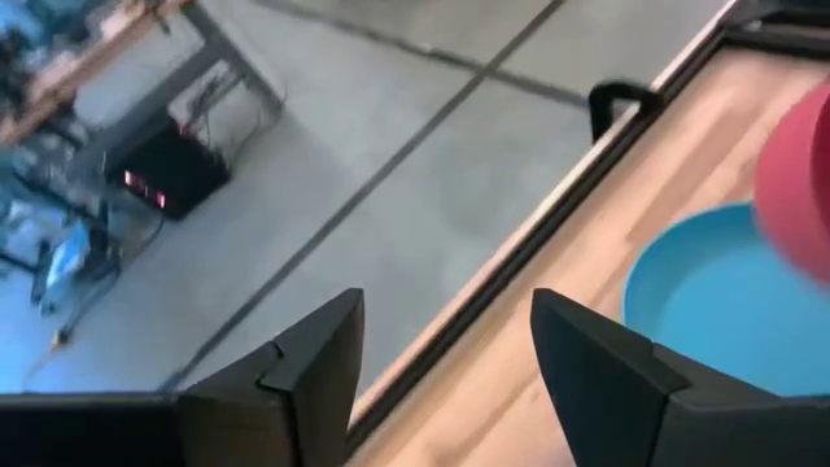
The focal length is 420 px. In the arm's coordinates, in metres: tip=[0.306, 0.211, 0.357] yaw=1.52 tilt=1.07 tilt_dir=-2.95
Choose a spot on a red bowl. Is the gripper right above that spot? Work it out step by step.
Red bowl: pixel (794, 160)
Spot straight below the gripper: below the picture
Offset right in the picture ≈ 0.162 m
Offset up in the picture ≈ 0.128 m
Picture right, in the arm's axes = (cos(yaw), sin(yaw)) = (cos(1.52), sin(1.52)) = (0.051, 0.999)
Picture up, in the arm's axes = (-sin(yaw), cos(yaw)) = (-0.999, 0.051)
Move = offset right · picture right + offset up · picture up = 0.162 · (0.051, 0.999) + 0.128 · (-0.999, 0.051) = (-0.120, 0.168) m
New position = tip + move = (0.306, 0.211) + (-0.120, 0.168) = (0.186, 0.379) m
Length of the move = √((-0.120)² + 0.168²) = 0.206 m
Lined up (within 0.02 m)? 0.206 ≥ 0.02, so no
